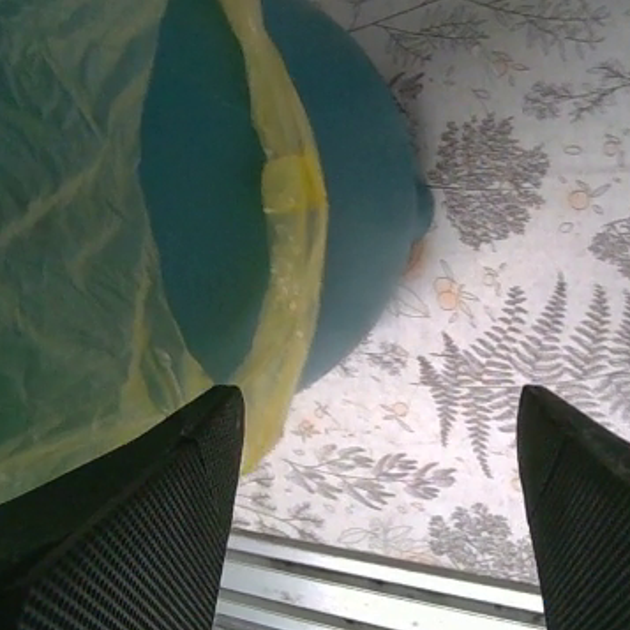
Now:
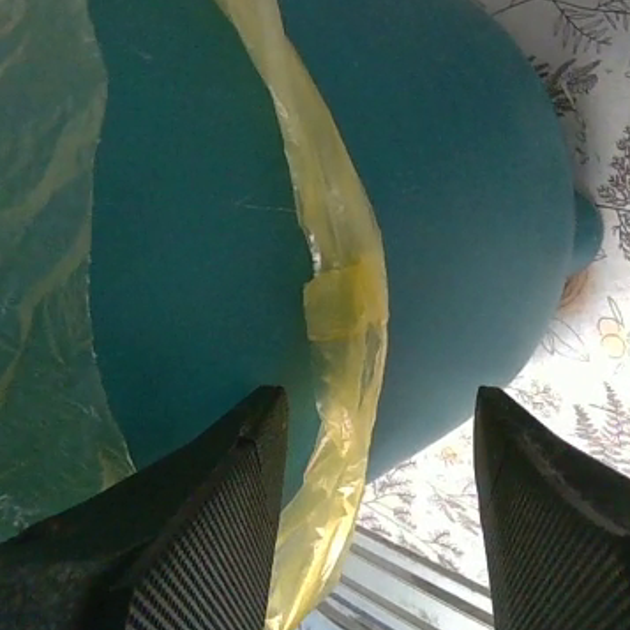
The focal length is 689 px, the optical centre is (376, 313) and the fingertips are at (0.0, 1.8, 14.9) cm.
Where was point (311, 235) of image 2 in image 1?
[264, 134]
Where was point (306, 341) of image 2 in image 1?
[262, 221]
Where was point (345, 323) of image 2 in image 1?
[293, 199]
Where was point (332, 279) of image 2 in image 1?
[283, 163]
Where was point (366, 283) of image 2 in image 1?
[307, 172]
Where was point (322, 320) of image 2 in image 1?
[275, 196]
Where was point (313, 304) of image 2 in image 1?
[268, 183]
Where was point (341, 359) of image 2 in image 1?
[292, 226]
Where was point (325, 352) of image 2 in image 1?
[277, 224]
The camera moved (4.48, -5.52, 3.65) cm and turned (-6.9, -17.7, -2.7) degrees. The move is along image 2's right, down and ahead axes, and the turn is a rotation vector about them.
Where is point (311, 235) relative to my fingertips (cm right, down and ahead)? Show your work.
Same point in image 1: (264, 134)
Lens distortion: small
Without the rotation = (264, 134) rotated by (6.9, 17.7, 2.7) degrees = (490, 41)
Disparity in y = 41 - 235 = -194 px
Pixels from centre = 41 - 313 = -272 px
Depth = (focal length * move down - pixels from centre * move ahead) / disparity = (689 * (-5.52) - (-272) * 3.65) / (-194) = (-3803.28 - (-992.8)) / (-194) = -2810.48 / (-194) = 14.5 cm
Right of the camera = (x - centre x) * depth / focal length = (311 - 376) * 14.5 / 689 = -1.4 cm
Down from the camera = (y - centre y) * depth / focal length = (235 - 313) * 14.5 / 689 = -1.6 cm
Offset = (right, down, depth) - fingertips = (-1.4, -1.6, 14.5) - (0.0, 1.8, 14.9) = (-1.4, -3.4, -0.4) cm
Between the fingers? no
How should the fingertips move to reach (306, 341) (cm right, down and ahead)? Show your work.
Same point in image 1: (262, 221)
Lens distortion: small
Without the rotation = (262, 221) rotated by (6.9, 17.7, 2.7) degrees = (483, 134)
Disparity in y = 134 - 341 = -207 px
Pixels from centre = 134 - 313 = -179 px
Depth = (focal length * move down - pixels from centre * move ahead) / disparity = (689 * (-5.52) - (-179) * 3.65) / (-207) = (-3803.28 - (-653.35)) / (-207) = -3149.93 / (-207) = 15.2 cm
Right of the camera = (x - centre x) * depth / focal length = (306 - 376) * 15.2 / 689 = -1.5 cm
Down from the camera = (y - centre y) * depth / focal length = (341 - 313) * 15.2 / 689 = 0.6 cm
Offset = (right, down, depth) - fingertips = (-1.5, 0.6, 15.2) - (0.0, 1.8, 14.9) = (-1.5, -1.2, 0.3) cm
Between the fingers? maybe
